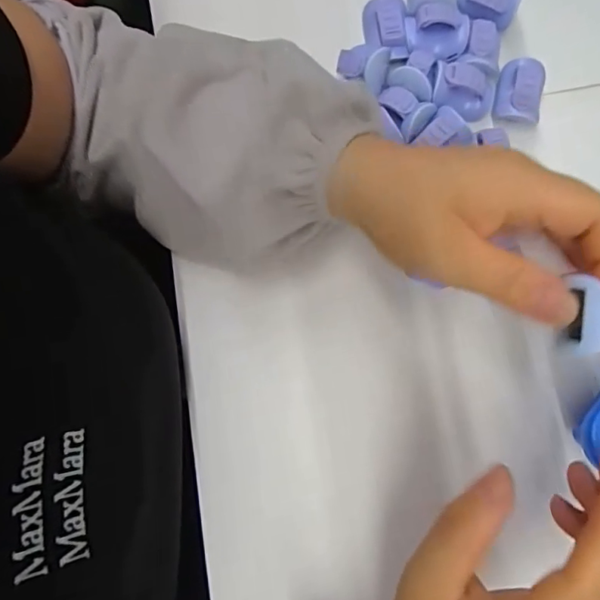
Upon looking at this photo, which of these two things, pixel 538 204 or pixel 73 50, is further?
pixel 73 50

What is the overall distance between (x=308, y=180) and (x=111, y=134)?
114 millimetres

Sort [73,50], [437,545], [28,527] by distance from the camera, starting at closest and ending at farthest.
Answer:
[437,545] < [28,527] < [73,50]

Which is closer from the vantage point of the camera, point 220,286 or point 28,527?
point 28,527

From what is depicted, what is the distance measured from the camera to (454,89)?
0.921ft

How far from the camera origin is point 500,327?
279 millimetres

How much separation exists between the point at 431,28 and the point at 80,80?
7.90 inches

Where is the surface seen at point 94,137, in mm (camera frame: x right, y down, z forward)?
(-101, -84, 269)

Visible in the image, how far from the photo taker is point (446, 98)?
0.936 ft

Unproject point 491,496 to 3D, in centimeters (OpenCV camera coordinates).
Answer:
(7.6, 7.6, 18.4)

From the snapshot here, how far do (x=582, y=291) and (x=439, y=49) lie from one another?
20.3 centimetres

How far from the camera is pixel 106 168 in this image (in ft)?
0.927

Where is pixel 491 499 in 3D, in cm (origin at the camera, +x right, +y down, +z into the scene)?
(7.5, 7.7, 18.4)

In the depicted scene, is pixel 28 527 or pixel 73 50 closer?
pixel 28 527

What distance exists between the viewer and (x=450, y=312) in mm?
289

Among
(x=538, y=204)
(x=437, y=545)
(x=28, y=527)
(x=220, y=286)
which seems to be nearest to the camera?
(x=538, y=204)

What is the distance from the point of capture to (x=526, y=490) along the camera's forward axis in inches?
10.43

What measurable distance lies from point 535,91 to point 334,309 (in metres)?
0.182

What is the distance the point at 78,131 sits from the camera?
0.891 feet

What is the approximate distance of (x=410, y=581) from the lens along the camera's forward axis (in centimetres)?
19.7

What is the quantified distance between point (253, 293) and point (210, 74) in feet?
0.417

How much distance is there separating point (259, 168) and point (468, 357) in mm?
168

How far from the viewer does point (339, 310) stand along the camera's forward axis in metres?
0.308
